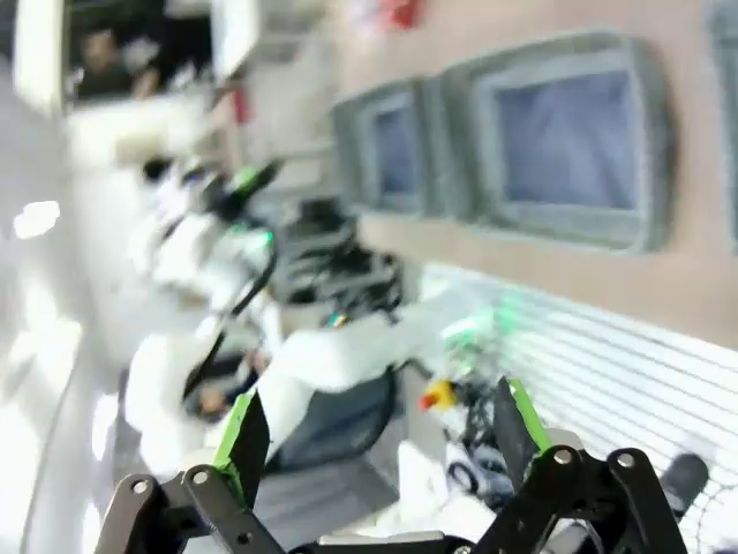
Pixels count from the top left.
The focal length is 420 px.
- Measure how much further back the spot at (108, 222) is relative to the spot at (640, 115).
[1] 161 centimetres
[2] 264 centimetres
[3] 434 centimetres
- 3
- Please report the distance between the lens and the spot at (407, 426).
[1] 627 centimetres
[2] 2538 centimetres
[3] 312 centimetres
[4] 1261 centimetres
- 3
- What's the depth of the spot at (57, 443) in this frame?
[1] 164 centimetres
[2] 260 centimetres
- 2
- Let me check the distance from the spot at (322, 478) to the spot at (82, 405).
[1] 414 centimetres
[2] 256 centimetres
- 2
